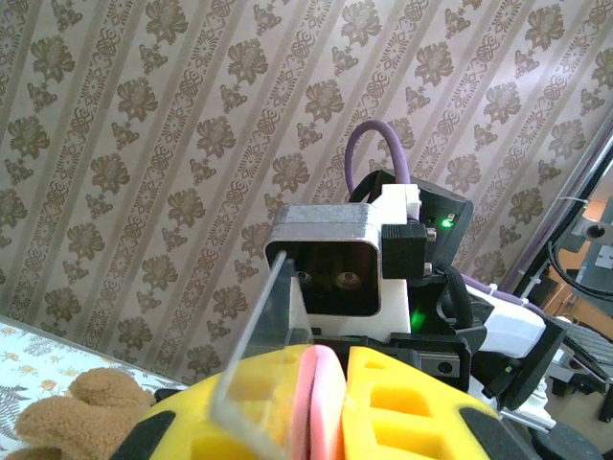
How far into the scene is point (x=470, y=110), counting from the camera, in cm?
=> 64.7 cm
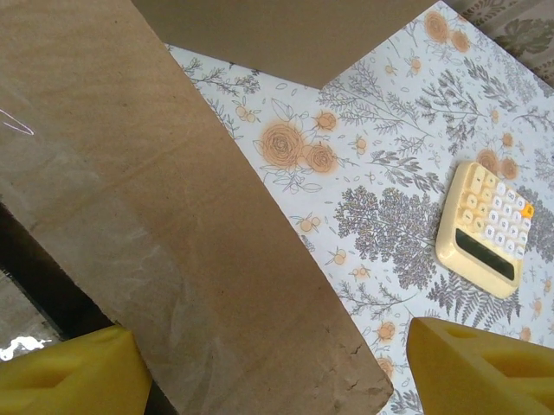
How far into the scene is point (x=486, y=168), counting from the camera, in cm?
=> 42.4 cm
